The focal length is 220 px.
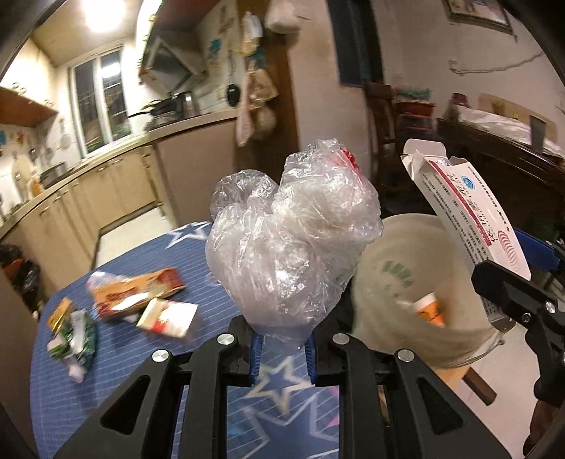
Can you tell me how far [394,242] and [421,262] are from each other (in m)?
0.085

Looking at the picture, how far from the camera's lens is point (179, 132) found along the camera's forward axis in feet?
2.648

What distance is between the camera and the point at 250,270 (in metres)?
0.077

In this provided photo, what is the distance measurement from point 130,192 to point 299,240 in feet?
8.274

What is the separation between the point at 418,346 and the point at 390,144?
1.521m

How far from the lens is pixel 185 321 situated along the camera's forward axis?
0.814 feet

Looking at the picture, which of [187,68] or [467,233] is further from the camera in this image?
[187,68]

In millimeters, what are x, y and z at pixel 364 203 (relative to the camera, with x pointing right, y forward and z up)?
(32, 79, 14)

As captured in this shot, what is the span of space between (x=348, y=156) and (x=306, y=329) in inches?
3.07

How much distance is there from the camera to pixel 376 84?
104.5 cm

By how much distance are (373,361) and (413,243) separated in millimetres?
354

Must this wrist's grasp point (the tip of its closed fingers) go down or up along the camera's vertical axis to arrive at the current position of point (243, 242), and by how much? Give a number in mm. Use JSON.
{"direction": "up", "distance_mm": 34}

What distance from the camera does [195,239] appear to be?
45.8cm

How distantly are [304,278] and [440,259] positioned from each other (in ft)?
1.266

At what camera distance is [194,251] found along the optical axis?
0.421 m

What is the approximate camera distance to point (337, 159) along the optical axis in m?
0.089

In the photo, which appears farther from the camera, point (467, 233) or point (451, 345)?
point (451, 345)

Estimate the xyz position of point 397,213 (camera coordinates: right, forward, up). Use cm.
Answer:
(83.3, 140.7, 18.6)

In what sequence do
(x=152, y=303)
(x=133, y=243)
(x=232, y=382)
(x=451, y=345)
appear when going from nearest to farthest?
(x=232, y=382), (x=451, y=345), (x=152, y=303), (x=133, y=243)

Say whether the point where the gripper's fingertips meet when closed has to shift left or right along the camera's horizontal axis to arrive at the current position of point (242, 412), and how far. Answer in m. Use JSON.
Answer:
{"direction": "left", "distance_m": 0.040}

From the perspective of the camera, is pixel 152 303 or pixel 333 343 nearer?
pixel 333 343

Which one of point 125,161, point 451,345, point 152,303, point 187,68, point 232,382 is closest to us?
point 232,382

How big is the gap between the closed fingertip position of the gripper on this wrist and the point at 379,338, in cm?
16.9

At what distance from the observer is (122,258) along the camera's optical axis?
43.2 centimetres

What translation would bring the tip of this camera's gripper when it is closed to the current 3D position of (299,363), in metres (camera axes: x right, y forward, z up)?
(0.020, 0.084, -0.104)

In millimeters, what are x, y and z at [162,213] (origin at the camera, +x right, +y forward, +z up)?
(-1237, 1999, 275)

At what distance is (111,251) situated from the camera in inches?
59.01
